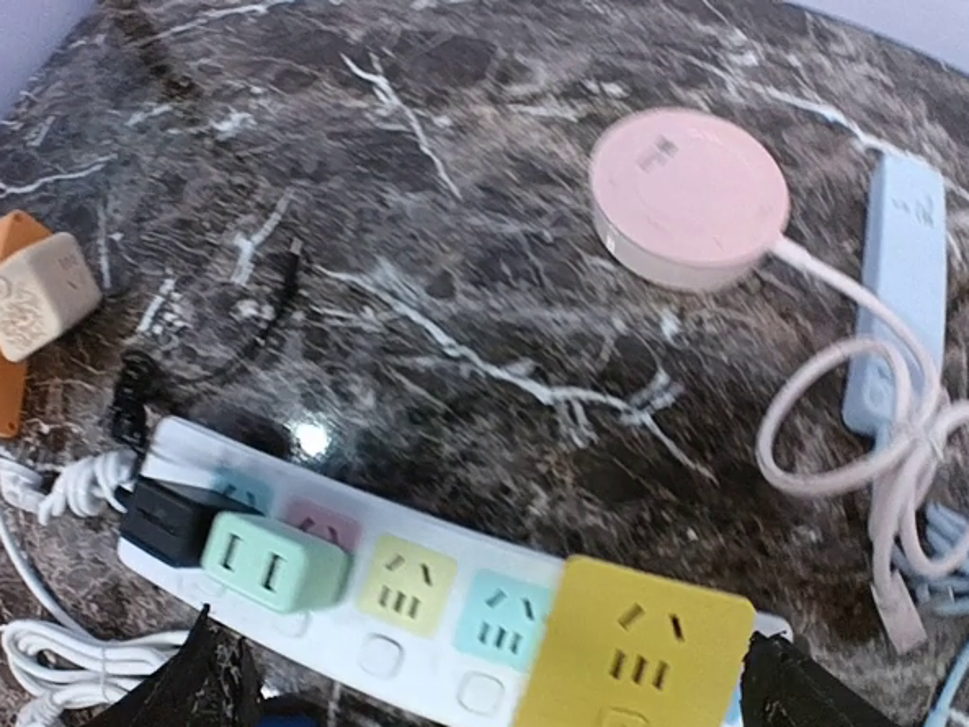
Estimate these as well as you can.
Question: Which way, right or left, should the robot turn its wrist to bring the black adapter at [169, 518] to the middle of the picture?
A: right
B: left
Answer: B

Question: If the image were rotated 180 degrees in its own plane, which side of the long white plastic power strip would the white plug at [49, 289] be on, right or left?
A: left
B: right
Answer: B

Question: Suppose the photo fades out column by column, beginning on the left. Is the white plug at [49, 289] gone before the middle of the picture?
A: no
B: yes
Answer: B

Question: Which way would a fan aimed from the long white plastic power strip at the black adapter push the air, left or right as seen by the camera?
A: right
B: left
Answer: B

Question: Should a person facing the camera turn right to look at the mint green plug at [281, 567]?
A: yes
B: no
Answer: A

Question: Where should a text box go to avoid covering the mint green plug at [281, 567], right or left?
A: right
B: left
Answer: A

